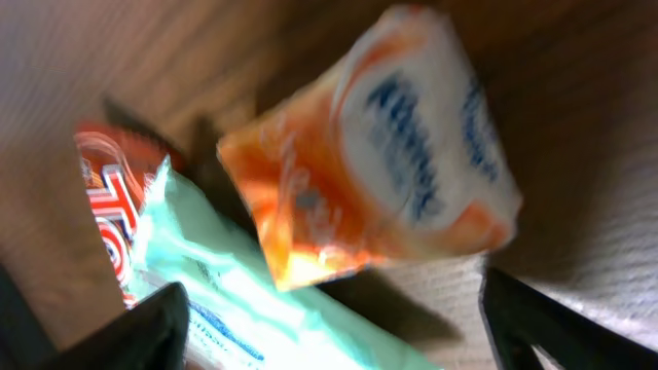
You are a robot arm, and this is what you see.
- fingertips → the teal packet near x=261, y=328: 0.029 meters
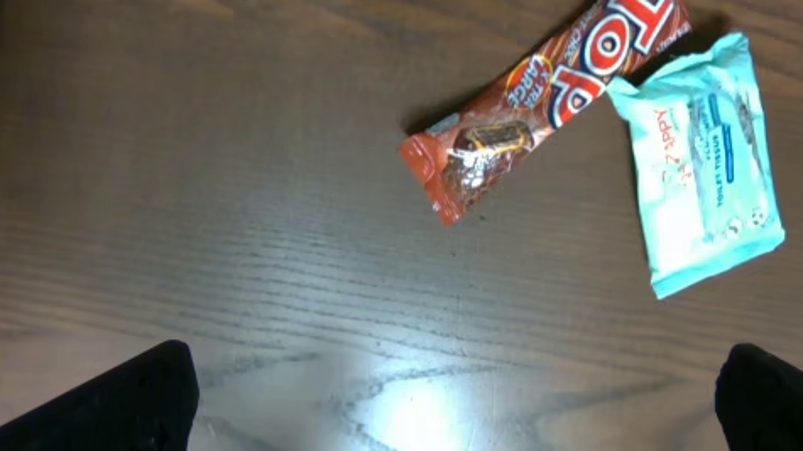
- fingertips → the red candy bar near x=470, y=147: 0.193 meters
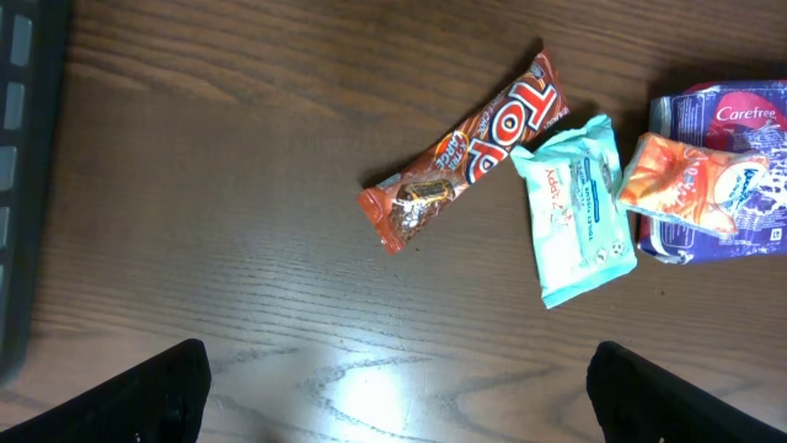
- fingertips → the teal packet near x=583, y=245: 0.240 meters
